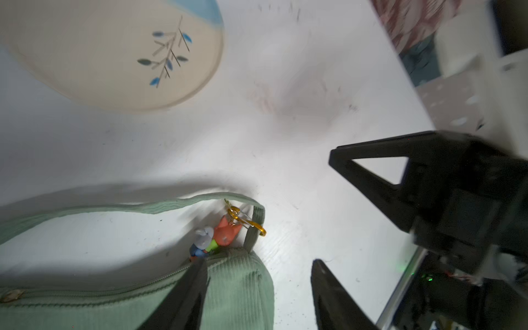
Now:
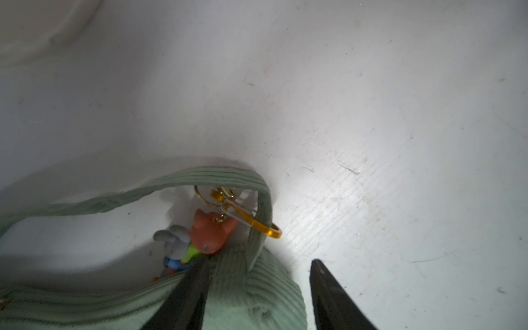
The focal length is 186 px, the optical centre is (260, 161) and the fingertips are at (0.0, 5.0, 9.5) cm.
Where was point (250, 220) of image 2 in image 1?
[251, 222]
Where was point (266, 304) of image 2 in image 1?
[260, 269]
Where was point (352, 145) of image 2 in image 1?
[296, 194]
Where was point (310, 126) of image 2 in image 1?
[278, 181]
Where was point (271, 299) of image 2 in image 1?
[261, 266]
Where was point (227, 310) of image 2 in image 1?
[240, 273]
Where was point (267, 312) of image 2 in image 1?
[260, 275]
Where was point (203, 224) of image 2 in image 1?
[224, 225]
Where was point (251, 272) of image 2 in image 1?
[252, 253]
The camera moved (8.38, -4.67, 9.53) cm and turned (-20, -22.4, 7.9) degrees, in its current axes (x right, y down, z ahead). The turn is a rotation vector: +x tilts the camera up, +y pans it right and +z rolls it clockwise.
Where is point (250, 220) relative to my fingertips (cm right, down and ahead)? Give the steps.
Match in image 1: (251, 222)
Lens distortion: small
Corrected for the turn = (251, 222) rotated by (20, 22.4, -7.9) degrees = (330, 152)
Disparity in x = 330 - 250 = 80 px
Pixels from centre = 330 - 260 = 70 px
Depth = (focal length · move right - pixels from centre · move ahead) / disparity = (186 · 8.38 - 70 · 9.53) / 80 = (1558.68 - 667.1) / 80 = 891.58 / 80 = 11.1 cm
Right of the camera ≈ -0.6 cm
Down from the camera ≈ 3.3 cm
Offset = (right, down, depth) - fingertips = (-0.6, 3.3, 11.1) - (0.0, 5.0, 9.5) = (-0.6, -1.7, 1.6) cm
Is that point where the fingertips would close? no
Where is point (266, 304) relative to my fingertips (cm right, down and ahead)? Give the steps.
Match in image 1: (260, 269)
Lens distortion: small
Corrected for the turn = (260, 269) rotated by (20, 22.4, -7.9) degrees = (343, 193)
Disparity in y = 193 - 304 = -111 px
Pixels from centre = 193 - 161 = 32 px
Depth = (focal length · move down - pixels from centre · move ahead) / disparity = (186 · (-4.67) - 32 · 9.53) / (-111) = (-868.62 - 304.96) / (-111) = -1173.58 / (-111) = 10.6 cm
Right of the camera ≈ 0.3 cm
Down from the camera ≈ 7.7 cm
Offset = (right, down, depth) - fingertips = (0.3, 7.7, 10.6) - (0.0, 5.0, 9.5) = (0.3, 2.7, 1.1) cm
Is that point where the fingertips would close? no
